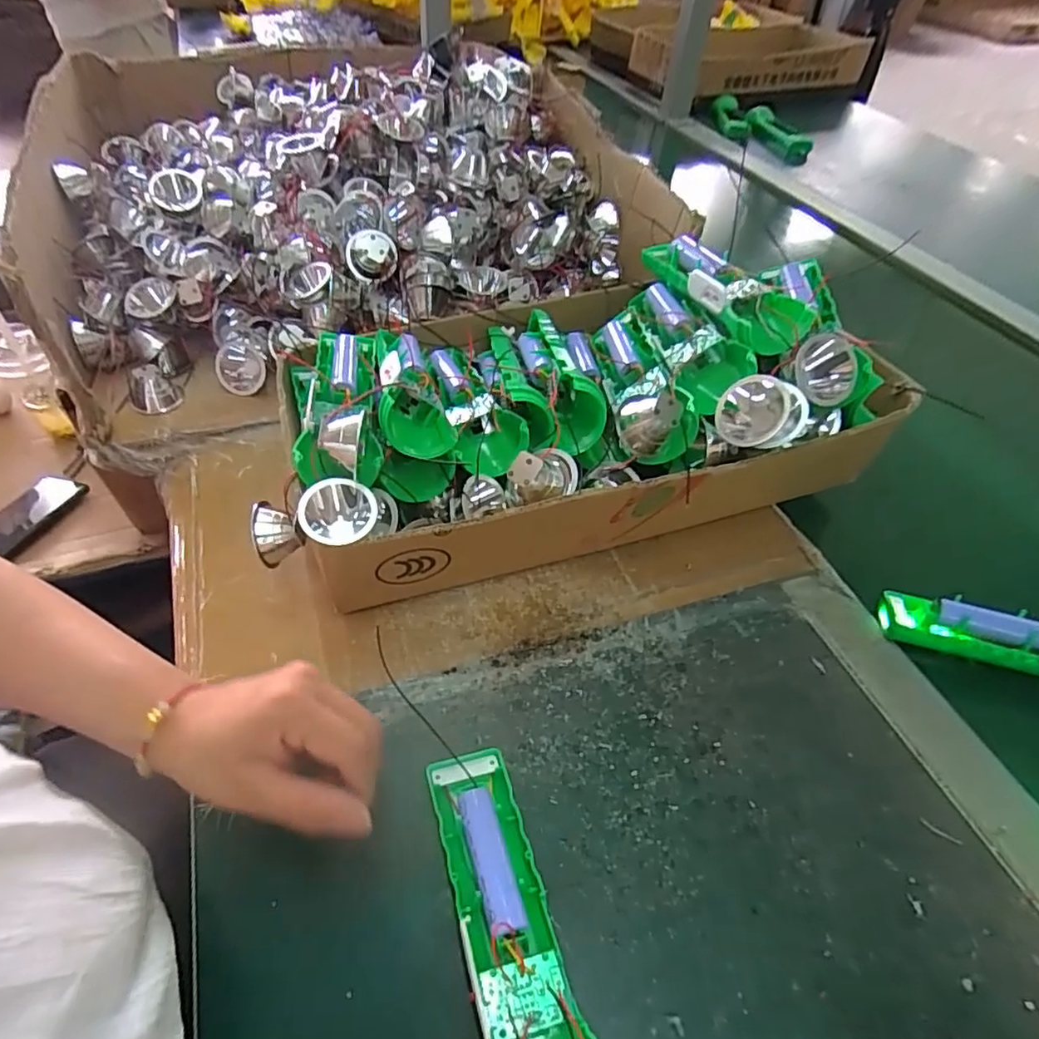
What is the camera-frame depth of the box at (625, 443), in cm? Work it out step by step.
Edges: (312, 557), (923, 390)
Real size across the line of sight: about 46.8 cm
Size in pixels = sqrt((923 - 312)^2 + (557 - 390)^2) = 633 px
Focal length: about 600 px
Distance from the camera = focal length * real size / size in pixels = 600 * 46.8 / 633 = 44.4 cm
